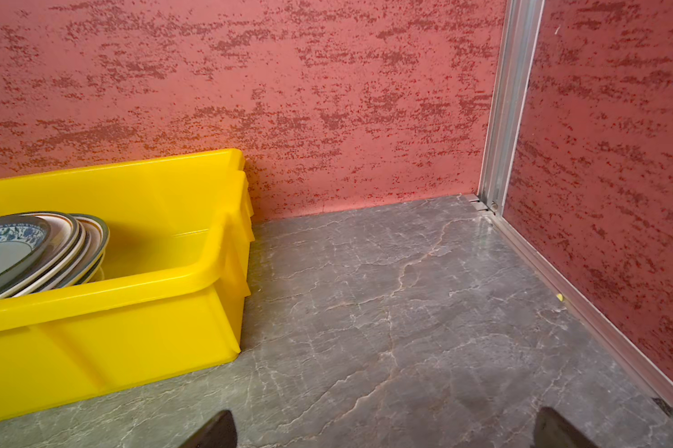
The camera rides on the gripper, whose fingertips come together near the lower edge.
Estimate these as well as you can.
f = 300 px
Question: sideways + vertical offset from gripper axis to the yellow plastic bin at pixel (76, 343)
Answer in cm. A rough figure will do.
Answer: left 20; down 5

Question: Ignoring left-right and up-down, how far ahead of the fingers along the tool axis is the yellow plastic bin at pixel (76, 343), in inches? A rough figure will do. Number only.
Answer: 3

